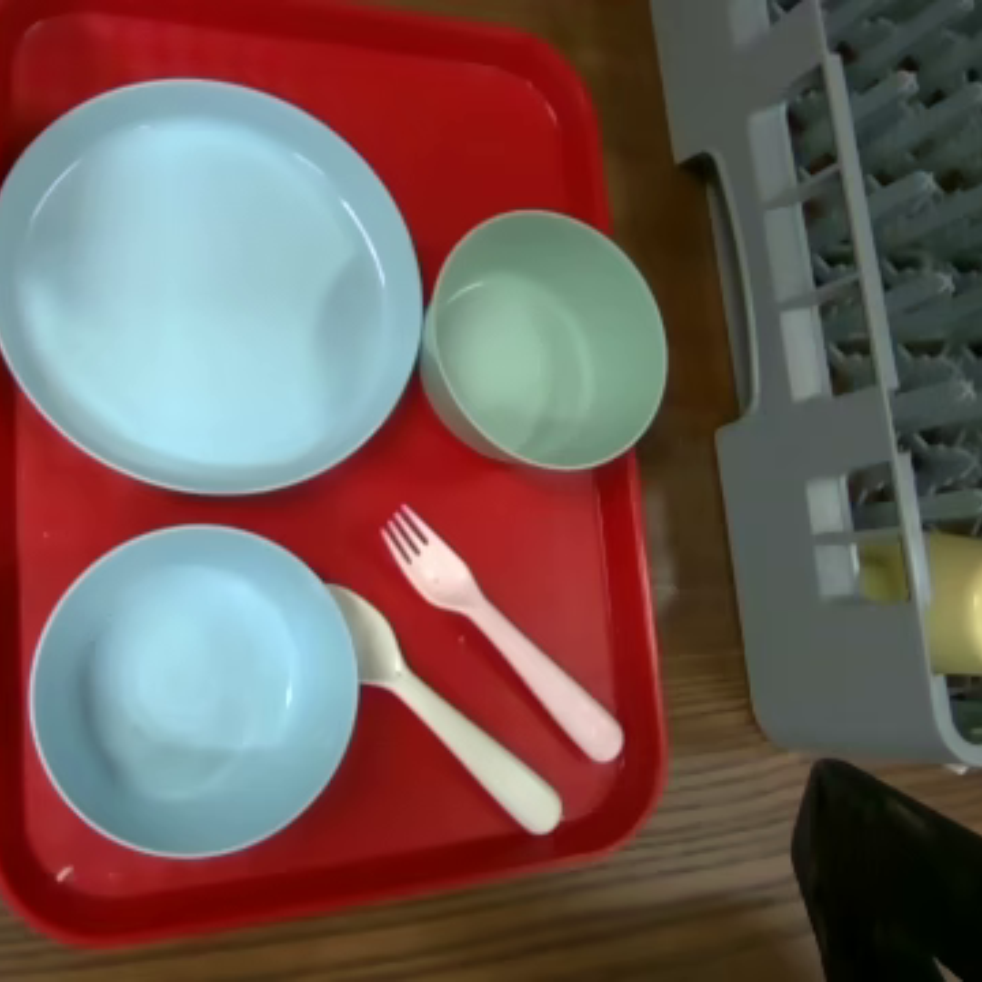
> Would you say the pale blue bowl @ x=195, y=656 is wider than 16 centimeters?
nope
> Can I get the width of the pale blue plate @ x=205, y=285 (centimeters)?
18.4 centimeters
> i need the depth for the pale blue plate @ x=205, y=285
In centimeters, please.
39.3 centimeters
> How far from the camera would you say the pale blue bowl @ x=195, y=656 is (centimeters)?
36.7 centimeters
